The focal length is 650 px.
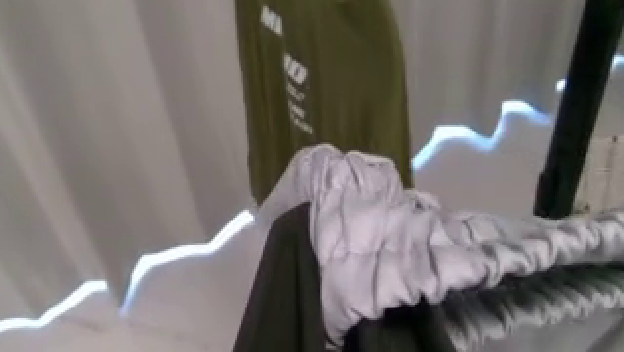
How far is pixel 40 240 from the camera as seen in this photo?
4.213 feet

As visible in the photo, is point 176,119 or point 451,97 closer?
point 176,119

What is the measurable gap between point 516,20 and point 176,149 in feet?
2.789

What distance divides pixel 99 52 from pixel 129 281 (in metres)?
0.534

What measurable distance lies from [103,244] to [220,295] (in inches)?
10.76

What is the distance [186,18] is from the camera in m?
1.171

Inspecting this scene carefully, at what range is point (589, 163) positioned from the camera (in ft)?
3.310

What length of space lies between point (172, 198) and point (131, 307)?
0.843 feet

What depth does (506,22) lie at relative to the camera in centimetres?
156.2

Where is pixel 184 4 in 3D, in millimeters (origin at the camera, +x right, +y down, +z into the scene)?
(-227, -299, 1155)

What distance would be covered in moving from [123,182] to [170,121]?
167 mm

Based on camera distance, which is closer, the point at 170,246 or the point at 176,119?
the point at 176,119

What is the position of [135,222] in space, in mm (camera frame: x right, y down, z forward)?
(-386, 103, 1377)

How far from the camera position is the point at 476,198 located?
1.549 meters

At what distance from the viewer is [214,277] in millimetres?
1421

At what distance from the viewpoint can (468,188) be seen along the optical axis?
5.193ft

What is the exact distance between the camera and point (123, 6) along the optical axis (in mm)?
1103

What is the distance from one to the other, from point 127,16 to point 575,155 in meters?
0.750

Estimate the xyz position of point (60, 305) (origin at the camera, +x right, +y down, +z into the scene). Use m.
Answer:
(-0.562, 0.289, 1.377)

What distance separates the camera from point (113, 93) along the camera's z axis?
1.188 m
